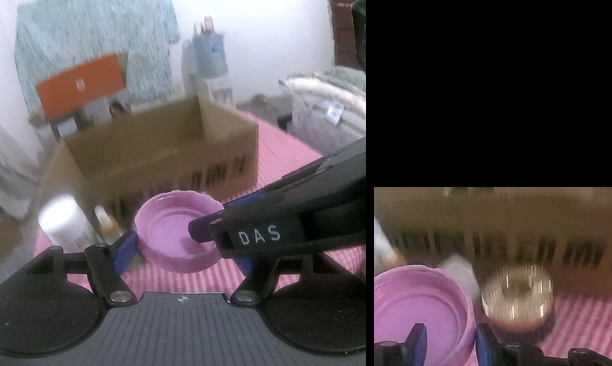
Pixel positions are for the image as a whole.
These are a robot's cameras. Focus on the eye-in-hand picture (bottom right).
[request] Is the gold-topped dark jar at 517,302 more than 100 millimetres in width?
[reply] no
[request] what's the real distance the white charger at 460,268 to the gold-topped dark jar at 517,302
No need to be exact.
[reply] Around 63 millimetres, point to point.
[request] I want to know how far the white charger at 460,268 is from the camera. No need to be exact.
[reply] Depth: 265 millimetres.
